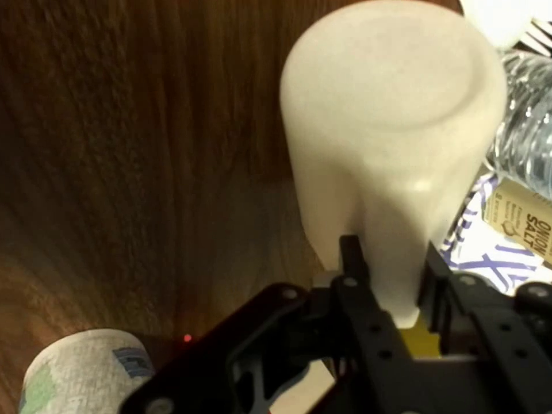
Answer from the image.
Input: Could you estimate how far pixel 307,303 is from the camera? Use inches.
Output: 5 inches.
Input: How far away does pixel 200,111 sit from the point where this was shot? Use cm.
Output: 20 centimetres.
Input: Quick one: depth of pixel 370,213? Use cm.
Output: 13 centimetres.
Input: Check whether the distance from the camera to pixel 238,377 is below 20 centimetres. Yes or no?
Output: Yes.
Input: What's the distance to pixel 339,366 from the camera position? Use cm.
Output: 11 centimetres.
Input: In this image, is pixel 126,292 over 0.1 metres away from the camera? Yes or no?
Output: Yes.
